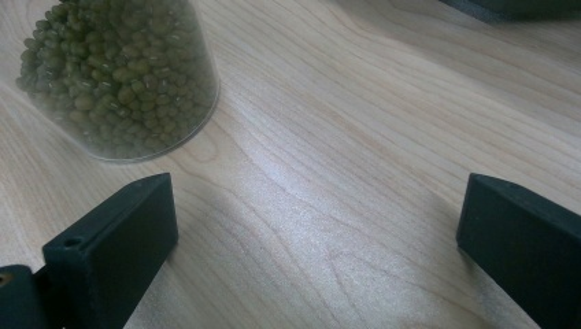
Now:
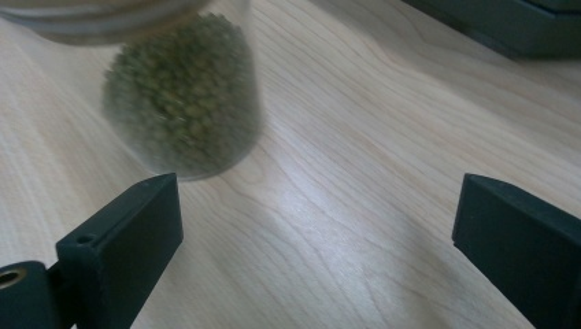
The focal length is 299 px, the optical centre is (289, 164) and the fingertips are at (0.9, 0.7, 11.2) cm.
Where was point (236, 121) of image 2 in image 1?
[177, 88]
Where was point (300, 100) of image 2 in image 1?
[259, 72]
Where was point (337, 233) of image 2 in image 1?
[299, 212]
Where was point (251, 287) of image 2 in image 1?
[200, 275]
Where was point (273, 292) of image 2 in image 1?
[225, 280]
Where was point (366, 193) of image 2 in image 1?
[331, 167]
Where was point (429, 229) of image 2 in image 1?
[401, 202]
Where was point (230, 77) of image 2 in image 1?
[165, 36]
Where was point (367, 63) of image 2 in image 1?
[333, 31]
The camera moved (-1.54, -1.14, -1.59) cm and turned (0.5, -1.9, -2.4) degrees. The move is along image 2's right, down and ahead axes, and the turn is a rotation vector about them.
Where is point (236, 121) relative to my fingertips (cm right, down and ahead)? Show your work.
Match in image 1: (177, 88)
Lens distortion: small
Without the rotation = (177, 88) rotated by (-0.5, 1.9, 2.4) degrees = (192, 87)
Disparity in x = 192 − 236 = -44 px
Pixels from centre = 192 − 289 = -97 px
Depth = (focal length × move right − pixels from centre × move ahead) ÷ disparity = (299 × (-1.54) − (-97) × (-1.59)) ÷ (-44) = (-460.46 − 154.23) ÷ (-44) = -614.69 ÷ (-44) = 14.0 cm
Right of the camera = (x − centre x) × depth ÷ focal length = (236 − 289) × 14.0 ÷ 299 = -2.5 cm
Down from the camera = (y − centre y) × depth ÷ focal length = (121 − 164) × 14.0 ÷ 299 = -2.0 cm
From the fingertips = (right, down, depth) − fingertips = (-2.5, -2.0, 14.0) − (0.9, 0.7, 11.2) = (-3.4, -2.7, 2.8) cm
Between the fingers? no
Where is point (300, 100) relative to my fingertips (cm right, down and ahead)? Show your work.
Match in image 1: (259, 72)
Lens distortion: small
Without the rotation = (259, 72) rotated by (-0.5, 1.9, 2.4) degrees = (273, 74)
Disparity in x = 273 − 300 = -27 px
Pixels from centre = 273 − 289 = -16 px
Depth = (focal length × move right − pixels from centre × move ahead) ÷ disparity = (299 × (-1.54) − (-16) × (-1.59)) ÷ (-27) = (-460.46 − 25.44) ÷ (-27) = -485.9 ÷ (-27) = 18.0 cm
Right of the camera = (x − centre x) × depth ÷ focal length = (300 − 289) × 18.0 ÷ 299 = 0.7 cm
Down from the camera = (y − centre y) × depth ÷ focal length = (100 − 164) × 18.0 ÷ 299 = -3.9 cm
From the fingertips = (right, down, depth) − fingertips = (0.7, -3.9, 18.0) − (0.9, 0.7, 11.2) = (-0.2, -4.6, 6.8) cm
Between the fingers? no
